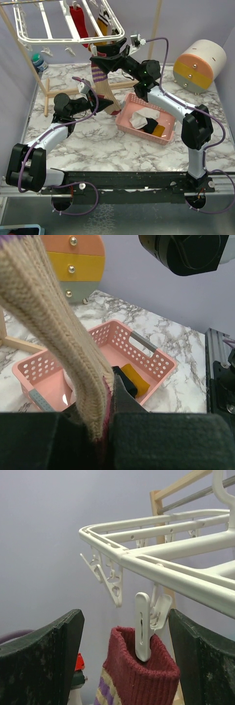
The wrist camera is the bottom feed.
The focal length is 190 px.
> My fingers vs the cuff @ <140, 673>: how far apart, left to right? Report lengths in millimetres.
Right: 10 millimetres
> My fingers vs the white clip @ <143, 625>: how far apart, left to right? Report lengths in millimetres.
Right: 14 millimetres
